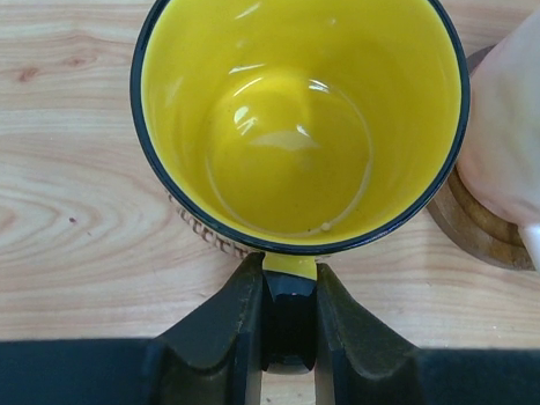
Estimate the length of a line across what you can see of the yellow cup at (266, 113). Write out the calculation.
Actual size ≈ 8.7 cm
Endpoints: (163, 182), (436, 1)
Size in pixels = √((436 - 163)² + (182 - 1)²) = 328 px
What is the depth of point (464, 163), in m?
0.192
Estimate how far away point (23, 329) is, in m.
0.192
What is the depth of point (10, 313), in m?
0.192
